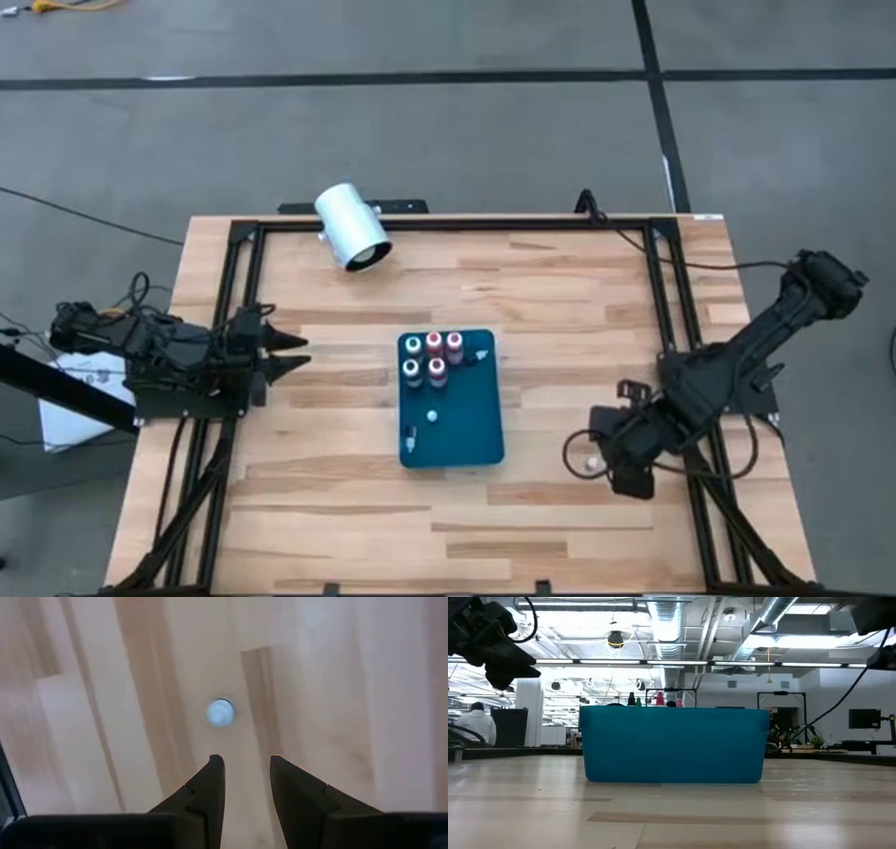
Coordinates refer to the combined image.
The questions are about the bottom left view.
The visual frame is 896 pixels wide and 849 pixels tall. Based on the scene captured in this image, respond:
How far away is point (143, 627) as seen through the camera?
0.601ft

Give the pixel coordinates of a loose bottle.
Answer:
(221, 713)

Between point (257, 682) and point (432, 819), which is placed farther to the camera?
point (257, 682)

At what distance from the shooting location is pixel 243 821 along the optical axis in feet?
0.668

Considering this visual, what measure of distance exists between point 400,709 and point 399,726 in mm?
13

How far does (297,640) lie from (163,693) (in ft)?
0.372

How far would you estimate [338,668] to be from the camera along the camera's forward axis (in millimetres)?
173

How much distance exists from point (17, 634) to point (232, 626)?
7.22 inches

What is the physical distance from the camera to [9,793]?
0.225 m

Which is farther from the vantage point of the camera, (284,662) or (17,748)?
(17,748)

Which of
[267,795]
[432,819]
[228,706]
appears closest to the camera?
[432,819]

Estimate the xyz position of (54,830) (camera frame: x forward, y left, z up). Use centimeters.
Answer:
(3.5, 2.6, -1.7)

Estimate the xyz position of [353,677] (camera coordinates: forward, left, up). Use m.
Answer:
(0.173, -0.098, 0.035)

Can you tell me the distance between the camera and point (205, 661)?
0.183 meters

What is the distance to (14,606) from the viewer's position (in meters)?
0.192

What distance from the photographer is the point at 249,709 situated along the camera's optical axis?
0.186 meters

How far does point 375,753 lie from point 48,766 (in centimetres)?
28.8

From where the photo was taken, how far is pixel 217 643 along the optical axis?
0.179 meters
